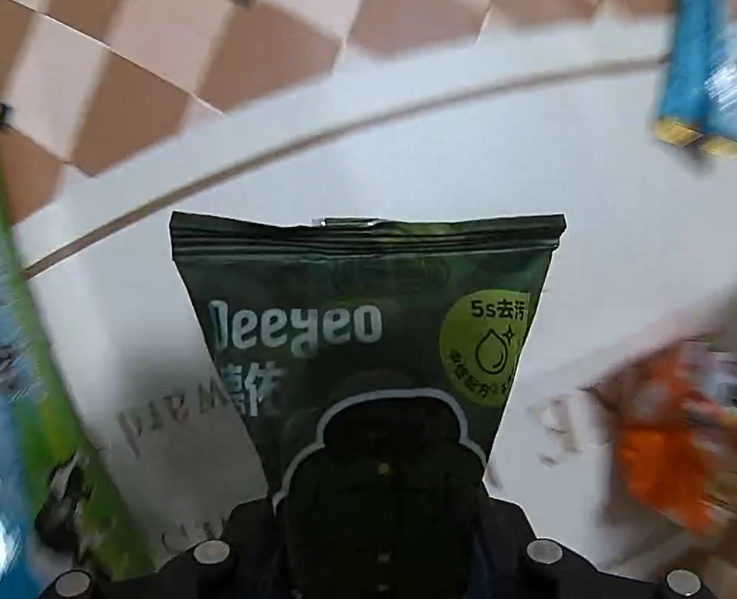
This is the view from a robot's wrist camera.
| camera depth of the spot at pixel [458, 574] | 86 mm |
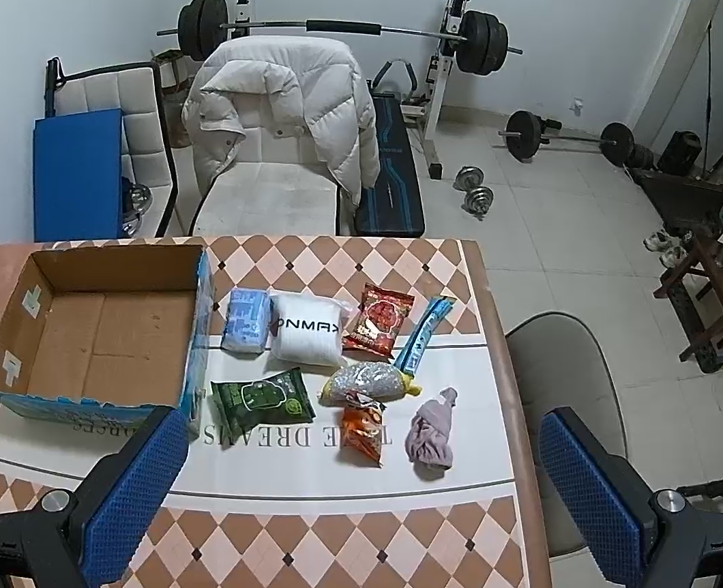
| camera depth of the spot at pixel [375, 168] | 1468 mm |
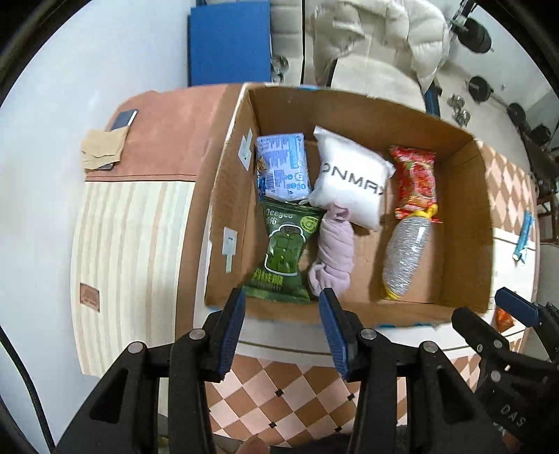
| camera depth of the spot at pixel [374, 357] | 62 mm |
